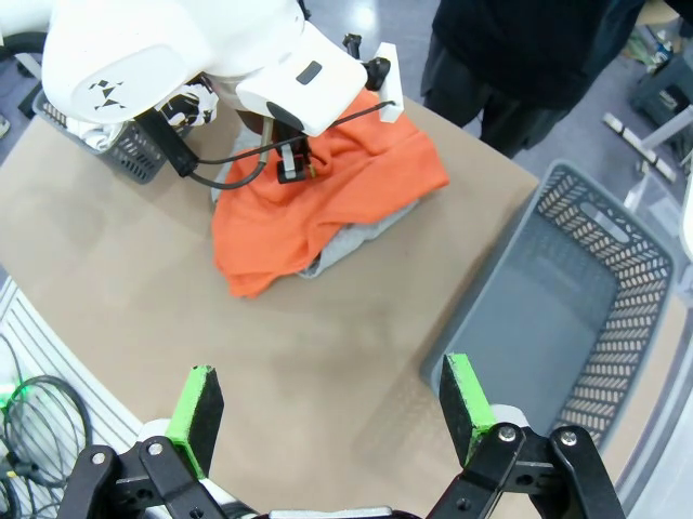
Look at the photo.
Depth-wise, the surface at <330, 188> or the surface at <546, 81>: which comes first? The surface at <330, 188> is nearer.
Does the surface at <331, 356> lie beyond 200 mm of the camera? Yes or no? yes
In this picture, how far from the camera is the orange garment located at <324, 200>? Roughly 439 mm.
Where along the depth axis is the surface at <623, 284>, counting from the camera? Roughly 476 mm.
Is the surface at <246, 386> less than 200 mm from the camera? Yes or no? no
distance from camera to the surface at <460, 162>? 526 mm from the camera.
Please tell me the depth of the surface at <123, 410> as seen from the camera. Around 590 mm.
